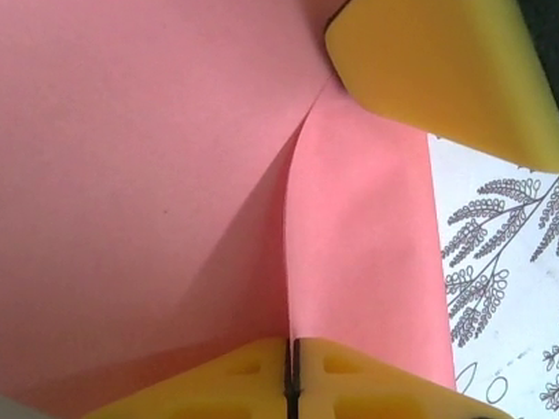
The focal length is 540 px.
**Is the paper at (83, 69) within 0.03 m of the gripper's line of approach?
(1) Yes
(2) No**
(2) No

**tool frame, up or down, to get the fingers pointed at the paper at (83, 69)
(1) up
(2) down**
(1) up

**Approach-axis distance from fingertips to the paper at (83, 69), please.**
0.005 m

